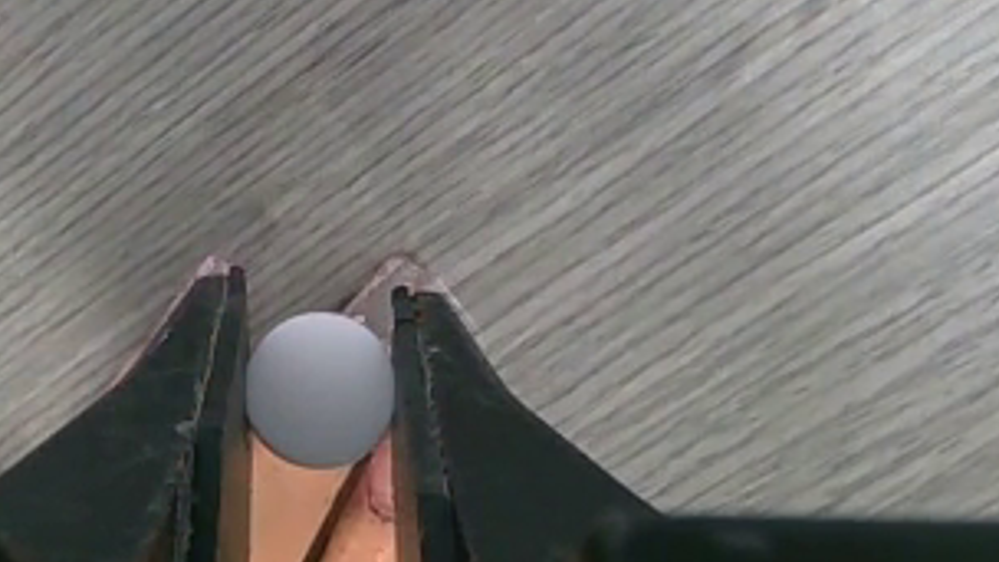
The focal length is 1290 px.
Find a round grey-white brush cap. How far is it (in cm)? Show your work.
Location: (320, 389)
Endpoints: (320, 313), (320, 468)
Size in pixels = 468 - 313 = 155 px
True size: about 1.5 cm
Depth = focal length * true size / size in pixels = 1290 * 1.5 / 155 = 12.5 cm
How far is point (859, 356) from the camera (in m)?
0.177
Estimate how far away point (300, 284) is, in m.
0.184
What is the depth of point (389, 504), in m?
0.177
